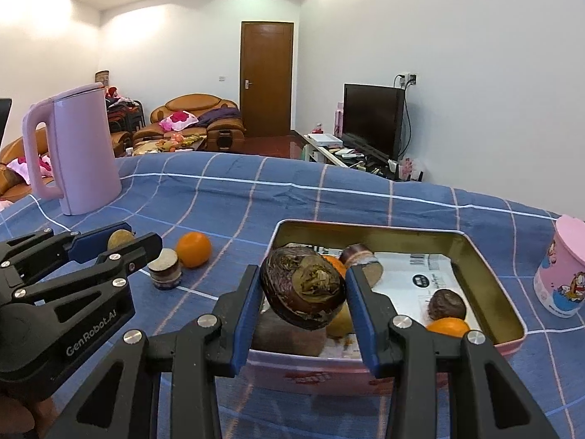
Taking the cut stub as reference, does the small dark fruit at (447, 304) lie to the right or left of it in the picture?
right
For a robot that picked up the tin at (495, 286), which way would it carry it to reach the dark purple-brown fruit at (302, 286), left or right in the frame?
left
Depth relative to the camera, the dark purple-brown fruit at (302, 286) vs the cut stub: closer or farther?
closer
Does the dark purple-brown fruit at (302, 286) have a width below 3 inches?
Yes.
